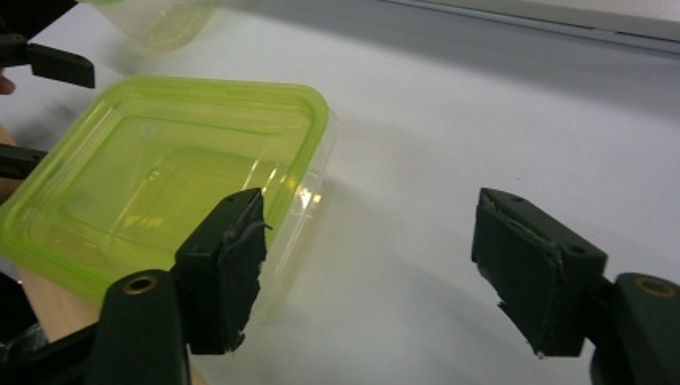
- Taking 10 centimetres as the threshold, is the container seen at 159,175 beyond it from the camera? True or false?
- true
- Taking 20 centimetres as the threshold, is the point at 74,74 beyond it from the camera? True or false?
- true
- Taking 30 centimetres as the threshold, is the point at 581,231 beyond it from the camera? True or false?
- false
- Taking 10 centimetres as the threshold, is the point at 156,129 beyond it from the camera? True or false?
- true
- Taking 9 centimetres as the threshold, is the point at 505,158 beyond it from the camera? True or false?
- true
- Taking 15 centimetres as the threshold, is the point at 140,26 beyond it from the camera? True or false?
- true
